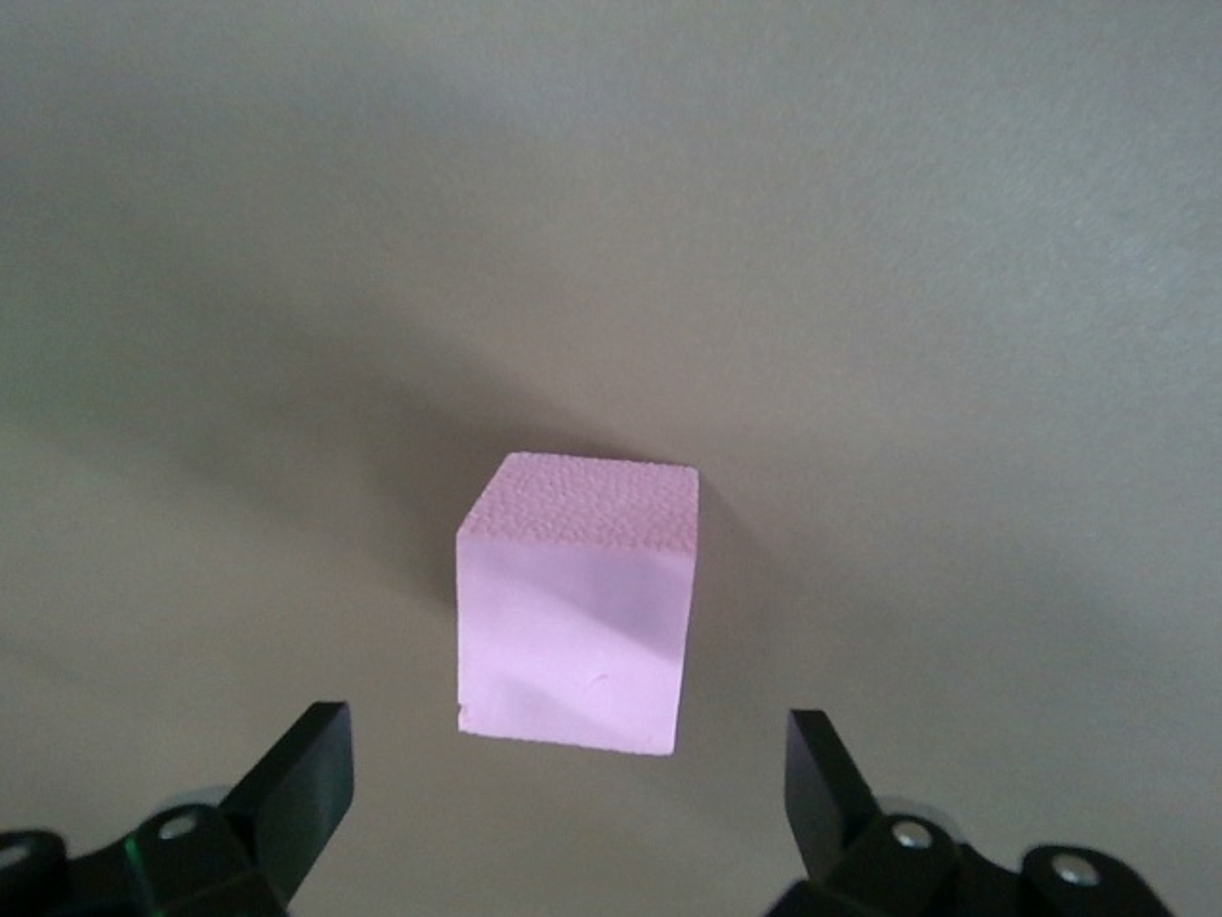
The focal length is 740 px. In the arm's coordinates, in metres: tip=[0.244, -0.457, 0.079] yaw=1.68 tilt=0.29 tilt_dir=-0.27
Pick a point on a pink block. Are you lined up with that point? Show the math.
Pink block: pixel (575, 545)
Spot straight below the gripper: (587, 675)
Error right in the image ≈ -0.002 m
Error up in the image ≈ 0.036 m
Image right, in the arm's axes = (cos(yaw), sin(yaw)) = (cos(1.68), sin(1.68)) = (-0.109, 0.994)
Image up, in the arm's axes = (-sin(yaw), cos(yaw)) = (-0.994, -0.109)
Move = error right · image right + error up · image up = -0.002 · (-0.109, 0.994) + 0.036 · (-0.994, -0.109) = (-0.036, -0.006) m
New position = tip + move = (0.244, -0.457) + (-0.036, -0.006) = (0.208, -0.463) m
Length of the move = √((-0.036)² + (-0.006)²) = 0.036 m
Lined up (within 0.02 m)? 0.036 ≥ 0.02, so no
